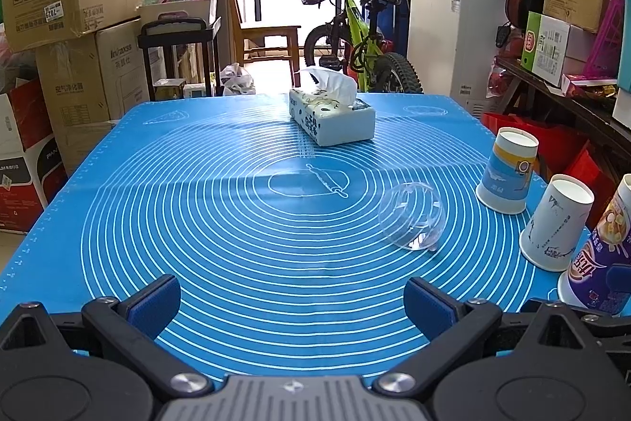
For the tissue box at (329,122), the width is 0.066 m.
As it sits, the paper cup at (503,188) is 0.084 m tall.
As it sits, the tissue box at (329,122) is 0.054 m tall.
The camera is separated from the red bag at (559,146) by 0.938 m.
